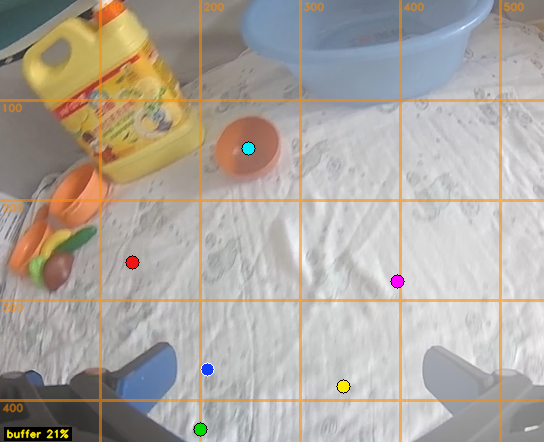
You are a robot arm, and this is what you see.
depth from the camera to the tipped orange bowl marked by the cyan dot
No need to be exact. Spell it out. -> Thirty-nine centimetres
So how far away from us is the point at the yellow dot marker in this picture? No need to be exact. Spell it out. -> Twenty-three centimetres
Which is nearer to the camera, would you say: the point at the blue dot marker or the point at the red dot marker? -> The point at the blue dot marker
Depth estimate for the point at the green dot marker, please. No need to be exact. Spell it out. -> Twenty-five centimetres
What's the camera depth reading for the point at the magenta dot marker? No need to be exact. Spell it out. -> Twenty-six centimetres
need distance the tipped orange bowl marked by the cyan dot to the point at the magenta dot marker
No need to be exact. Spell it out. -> Twenty-one centimetres
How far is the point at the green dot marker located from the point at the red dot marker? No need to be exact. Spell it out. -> Twenty centimetres
